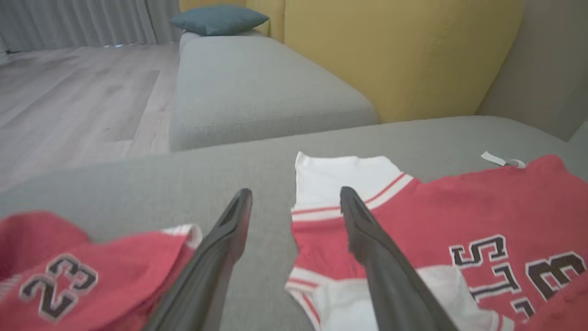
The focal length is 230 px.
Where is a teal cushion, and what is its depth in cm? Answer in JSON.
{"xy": [218, 19], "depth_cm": 132.0}
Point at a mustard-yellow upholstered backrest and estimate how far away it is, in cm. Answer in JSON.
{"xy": [390, 55], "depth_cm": 61.6}
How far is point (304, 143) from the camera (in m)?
0.375
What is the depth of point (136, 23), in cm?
267.1
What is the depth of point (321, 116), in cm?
57.4
